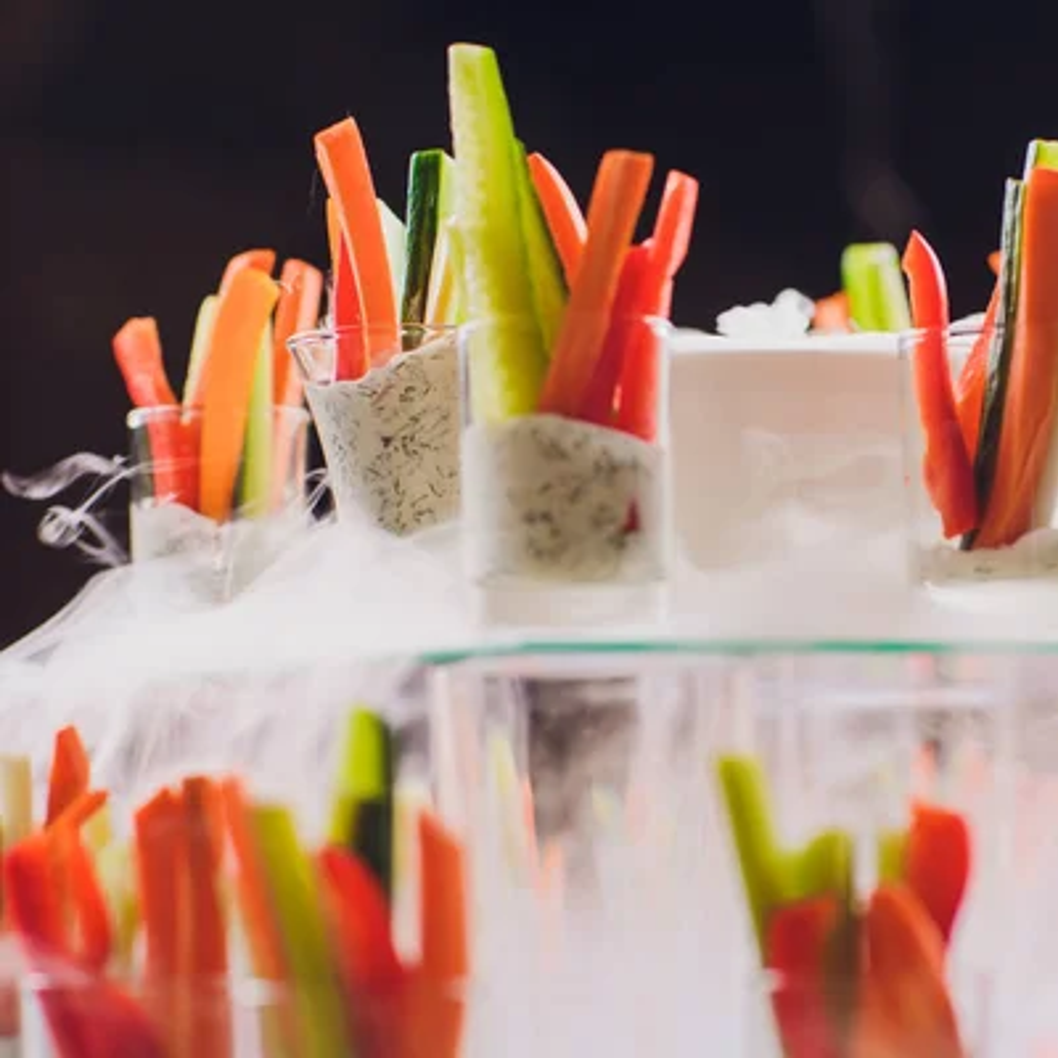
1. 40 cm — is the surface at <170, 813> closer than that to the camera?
Nope
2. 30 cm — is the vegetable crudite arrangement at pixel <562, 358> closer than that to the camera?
Nope
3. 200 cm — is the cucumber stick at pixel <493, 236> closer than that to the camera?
Yep
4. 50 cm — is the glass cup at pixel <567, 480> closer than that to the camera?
Nope
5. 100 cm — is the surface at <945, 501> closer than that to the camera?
Yep
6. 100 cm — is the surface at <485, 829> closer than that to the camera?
Yep
